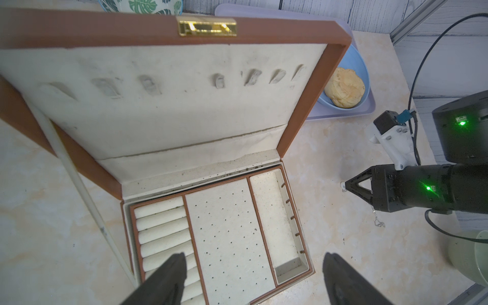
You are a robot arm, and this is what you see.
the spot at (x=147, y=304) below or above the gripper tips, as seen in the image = below
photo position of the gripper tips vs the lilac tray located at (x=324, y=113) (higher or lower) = lower
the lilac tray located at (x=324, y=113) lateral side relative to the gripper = right
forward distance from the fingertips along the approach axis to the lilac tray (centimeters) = 34
